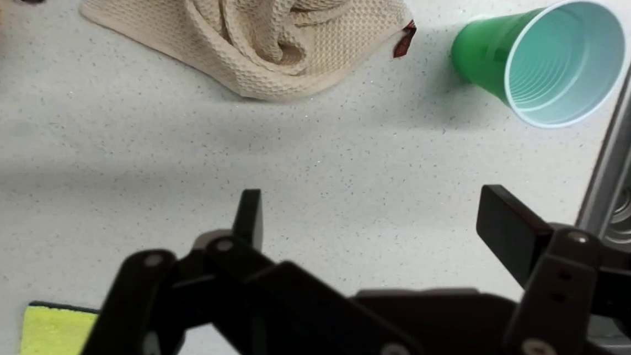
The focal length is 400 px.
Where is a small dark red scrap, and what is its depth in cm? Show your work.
Position in the image: (402, 47)
Endpoints: (397, 57), (414, 22)
Size in the image = √((414 − 397)² + (57 − 22)²) = 39 px
Actual size ≈ 3.5 cm
Depth = focal length × actual size / size in the image = 400 × 3.5 / 39 = 35.9 cm
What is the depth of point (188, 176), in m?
0.417
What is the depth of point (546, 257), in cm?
9.9
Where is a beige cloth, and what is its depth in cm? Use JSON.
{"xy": [275, 26], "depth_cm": 30.8}
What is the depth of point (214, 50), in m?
0.323
